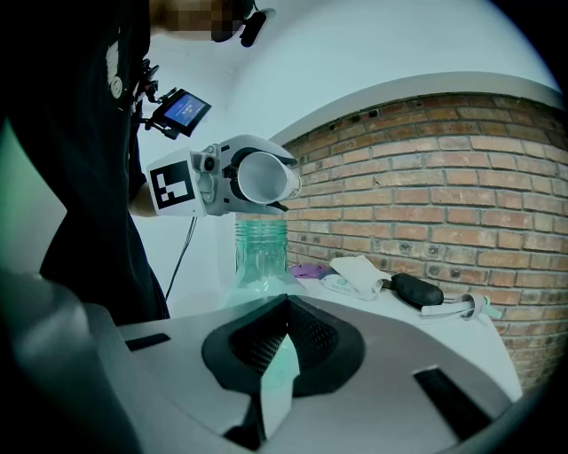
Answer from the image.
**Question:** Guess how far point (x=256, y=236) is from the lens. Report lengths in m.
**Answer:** About 0.132 m.

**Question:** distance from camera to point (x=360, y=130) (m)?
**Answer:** About 0.436 m.

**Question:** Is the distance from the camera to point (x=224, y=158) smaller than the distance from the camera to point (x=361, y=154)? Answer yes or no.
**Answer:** Yes.

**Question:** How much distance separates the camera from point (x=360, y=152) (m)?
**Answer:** About 0.451 m.

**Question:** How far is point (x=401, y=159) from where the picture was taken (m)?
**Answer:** About 0.346 m.

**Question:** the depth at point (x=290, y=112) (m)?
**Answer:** About 0.513 m.

